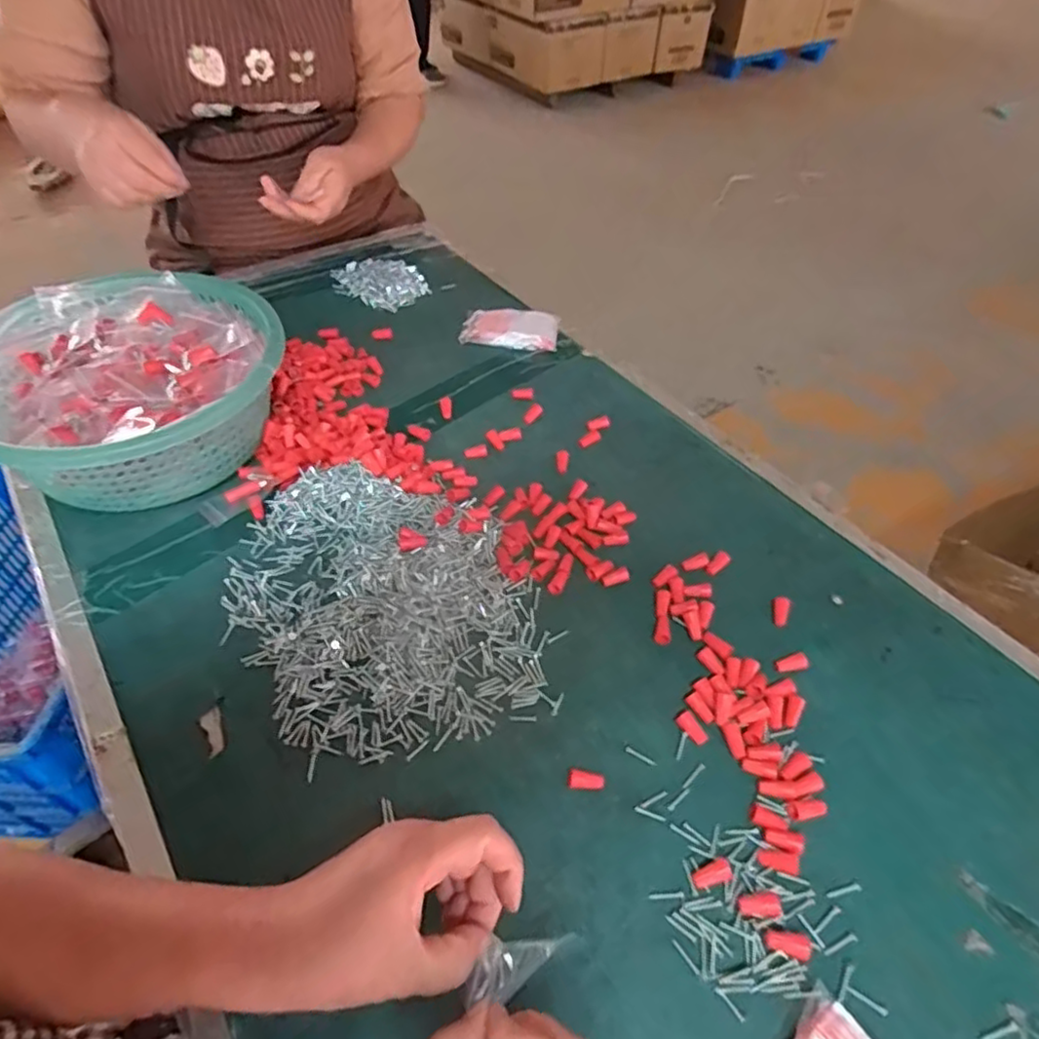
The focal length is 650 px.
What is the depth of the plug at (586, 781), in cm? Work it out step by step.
Endpoints: (567, 778), (605, 783)
True span ~ 2.4 cm
Span in pixels = sqrt((605 - 567)**2 + (783 - 778)**2) = 38 px
Depth = focal length * true span / span in pixels = 650 * 2.4 / 38 = 41.1 cm
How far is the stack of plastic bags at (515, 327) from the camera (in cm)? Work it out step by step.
Endpoints: (463, 326), (558, 334)
True span ~ 11.3 cm
Span in pixels = sqrt((558 - 463)**2 + (334 - 326)**2) = 95 px
Depth = focal length * true span / span in pixels = 650 * 11.3 / 95 = 77.3 cm
